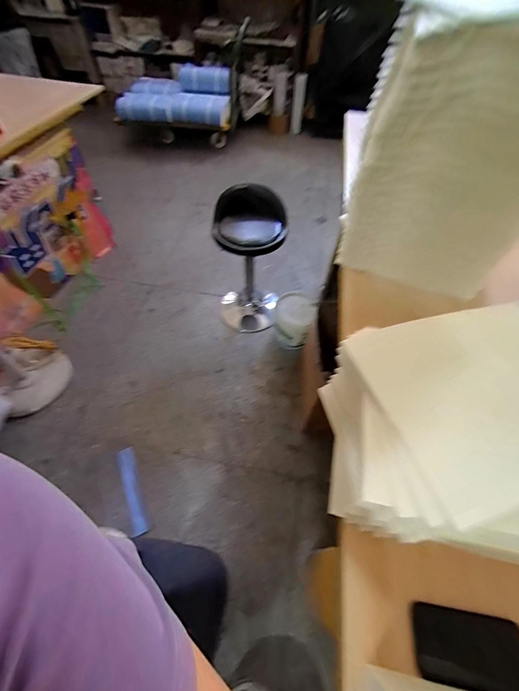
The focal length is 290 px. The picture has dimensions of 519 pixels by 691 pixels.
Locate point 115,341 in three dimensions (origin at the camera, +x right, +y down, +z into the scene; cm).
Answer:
(-87.1, -2.7, 176.2)

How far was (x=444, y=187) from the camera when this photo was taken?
0.674 meters

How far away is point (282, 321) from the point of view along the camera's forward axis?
5.522ft

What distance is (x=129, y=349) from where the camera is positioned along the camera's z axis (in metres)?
1.737

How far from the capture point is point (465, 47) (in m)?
0.495

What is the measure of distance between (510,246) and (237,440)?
1.267 meters

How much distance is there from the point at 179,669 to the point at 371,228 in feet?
2.858

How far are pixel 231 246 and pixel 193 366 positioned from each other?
0.710 m

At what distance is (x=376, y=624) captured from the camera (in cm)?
42.5

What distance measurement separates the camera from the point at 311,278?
2.281 meters

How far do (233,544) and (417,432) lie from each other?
1.117 meters

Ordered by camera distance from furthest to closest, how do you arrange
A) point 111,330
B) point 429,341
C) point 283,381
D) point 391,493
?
point 111,330 > point 283,381 > point 429,341 > point 391,493

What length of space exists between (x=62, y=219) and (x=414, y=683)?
2322 millimetres

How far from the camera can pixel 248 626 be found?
1.152 meters

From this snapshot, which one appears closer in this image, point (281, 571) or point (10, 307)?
point (281, 571)

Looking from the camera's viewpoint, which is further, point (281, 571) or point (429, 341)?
point (281, 571)

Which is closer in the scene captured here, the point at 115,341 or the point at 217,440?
the point at 217,440

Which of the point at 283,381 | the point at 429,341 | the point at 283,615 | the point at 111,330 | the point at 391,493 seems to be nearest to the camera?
the point at 391,493

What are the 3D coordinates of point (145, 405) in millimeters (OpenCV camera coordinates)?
(-608, 320, 1544)

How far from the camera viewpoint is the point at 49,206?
165.7 centimetres

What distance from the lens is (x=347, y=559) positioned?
0.469m

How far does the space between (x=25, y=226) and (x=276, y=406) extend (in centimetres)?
161.8

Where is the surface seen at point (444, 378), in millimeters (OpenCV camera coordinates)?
(275, 49, 432)
